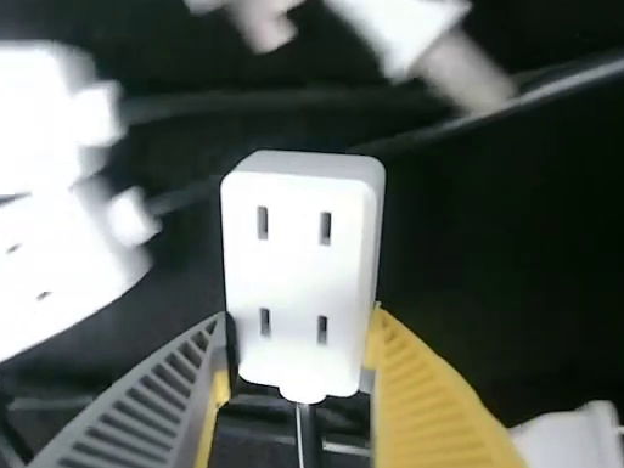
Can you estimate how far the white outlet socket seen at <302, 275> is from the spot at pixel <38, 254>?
57 millimetres
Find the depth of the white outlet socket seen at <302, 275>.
108 millimetres
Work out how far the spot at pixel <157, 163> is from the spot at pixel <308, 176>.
44 millimetres
